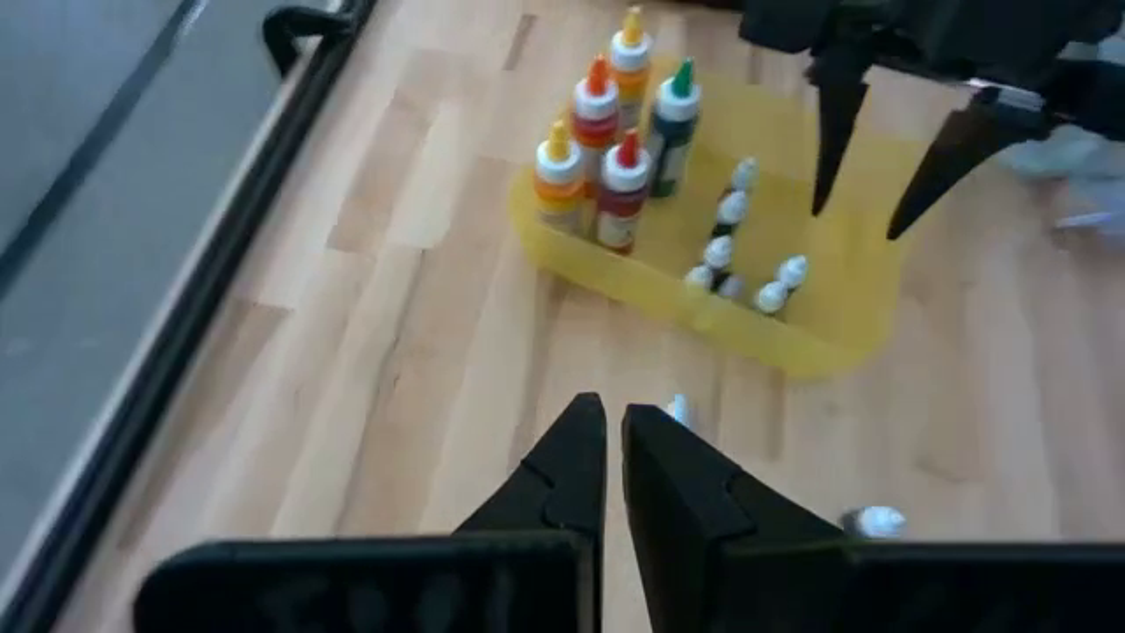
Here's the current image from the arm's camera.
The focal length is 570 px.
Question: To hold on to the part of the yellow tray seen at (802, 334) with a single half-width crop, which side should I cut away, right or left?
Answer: left

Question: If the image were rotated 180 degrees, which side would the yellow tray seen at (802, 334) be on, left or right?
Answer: left

